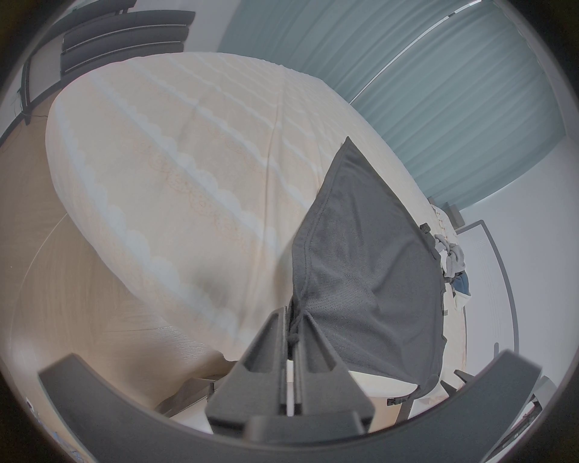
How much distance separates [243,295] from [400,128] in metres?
1.781

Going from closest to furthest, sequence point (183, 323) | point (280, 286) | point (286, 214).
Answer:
point (183, 323)
point (280, 286)
point (286, 214)

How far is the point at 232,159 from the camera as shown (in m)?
0.149

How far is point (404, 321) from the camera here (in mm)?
187

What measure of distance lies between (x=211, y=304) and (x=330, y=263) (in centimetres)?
11.2

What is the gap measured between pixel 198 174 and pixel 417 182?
2.012 metres

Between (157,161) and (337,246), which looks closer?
(157,161)

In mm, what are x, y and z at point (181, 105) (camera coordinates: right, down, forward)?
(-134, -159, 138)

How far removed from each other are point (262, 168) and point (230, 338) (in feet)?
0.545

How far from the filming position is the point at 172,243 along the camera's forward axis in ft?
0.308

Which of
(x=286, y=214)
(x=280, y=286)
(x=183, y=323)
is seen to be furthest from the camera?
(x=286, y=214)

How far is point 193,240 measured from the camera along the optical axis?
0.103 m

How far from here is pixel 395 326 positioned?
6.73 inches

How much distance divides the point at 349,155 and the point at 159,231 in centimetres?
34.9

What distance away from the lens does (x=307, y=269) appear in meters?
0.133

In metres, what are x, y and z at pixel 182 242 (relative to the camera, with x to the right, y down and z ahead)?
(-0.075, 0.008, 0.098)

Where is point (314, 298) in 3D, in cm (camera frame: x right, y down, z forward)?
(2.2, 5.7, 12.6)

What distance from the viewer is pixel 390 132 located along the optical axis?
1.163m

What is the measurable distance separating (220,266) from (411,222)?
473 millimetres

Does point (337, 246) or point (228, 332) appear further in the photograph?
point (337, 246)

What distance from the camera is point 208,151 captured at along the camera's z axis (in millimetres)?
137

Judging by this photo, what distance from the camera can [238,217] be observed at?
0.130 m
